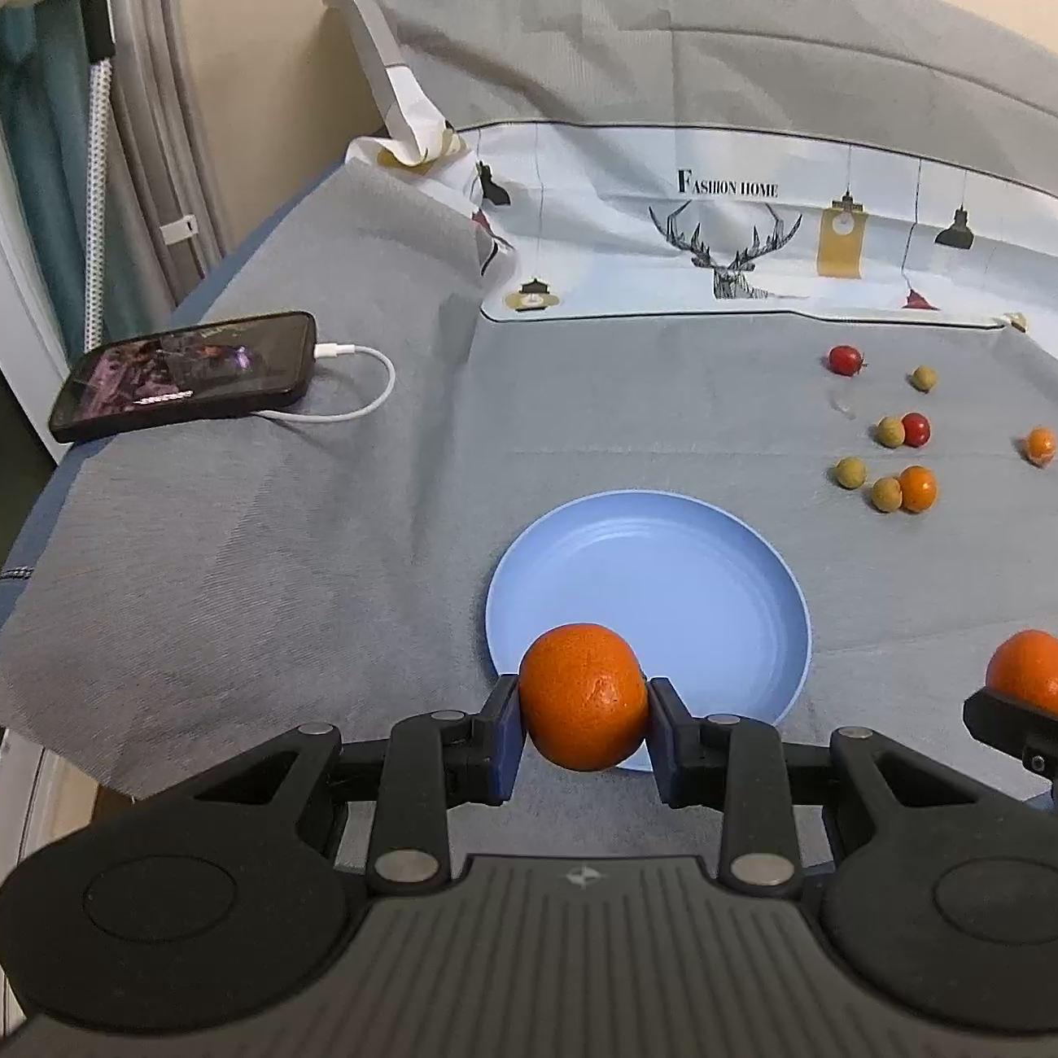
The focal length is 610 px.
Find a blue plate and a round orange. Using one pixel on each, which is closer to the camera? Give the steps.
Blue plate: pixel (711, 611), depth ~ 38.1 cm
Round orange: pixel (580, 677), depth ~ 13.1 cm
Compare the depths: 13.1 < 38.1
Closer to the camera: round orange
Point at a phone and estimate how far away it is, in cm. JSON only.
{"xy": [228, 369], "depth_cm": 26.9}
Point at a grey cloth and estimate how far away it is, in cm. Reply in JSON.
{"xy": [237, 582], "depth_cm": 22.9}
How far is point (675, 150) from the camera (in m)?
0.575
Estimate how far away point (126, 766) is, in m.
0.166
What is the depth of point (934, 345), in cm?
59.4
